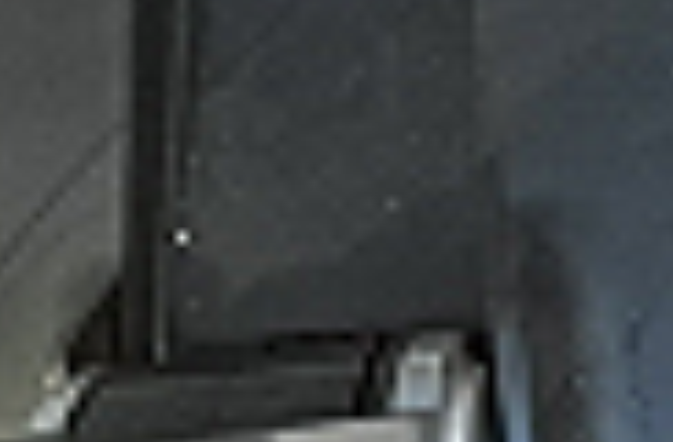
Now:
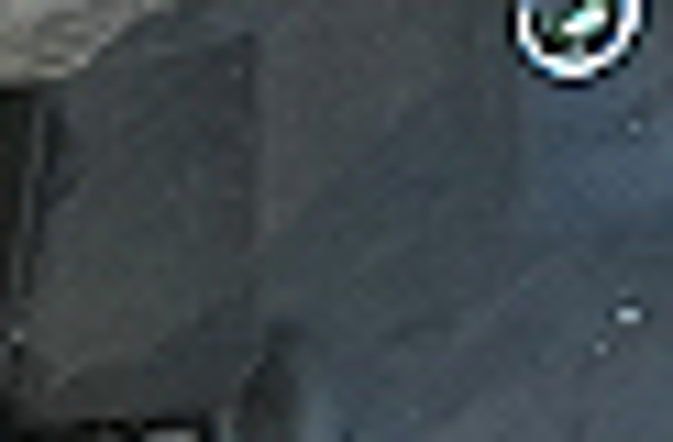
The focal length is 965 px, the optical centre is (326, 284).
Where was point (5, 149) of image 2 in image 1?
[151, 24]
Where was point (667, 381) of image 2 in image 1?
out of view
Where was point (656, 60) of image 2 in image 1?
out of view
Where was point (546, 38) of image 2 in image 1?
out of view
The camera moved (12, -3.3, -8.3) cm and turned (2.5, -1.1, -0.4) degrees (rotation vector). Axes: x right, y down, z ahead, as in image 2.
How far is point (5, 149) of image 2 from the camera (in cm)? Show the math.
In image 1: (151, 24)
Lens distortion: small
Corrected for the turn = (151, 24) rotated by (-2.5, 1.1, 0.4) degrees = (173, 68)
Shift in x = 173 - 5 = 168 px
Pixels from centre = 173 - 326 = -153 px
Depth = (focal length * move right - pixels from centre * move ahead) / shift = (965 * 12 - (-153) * (-8.3)) / 168 = (11580 - 1269.9) / 168 = 10310.1 / 168 = 61.4 cm
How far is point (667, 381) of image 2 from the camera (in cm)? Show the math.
In image 1: out of view, so can't triangulate
Depth by eye ~ 41.6 cm
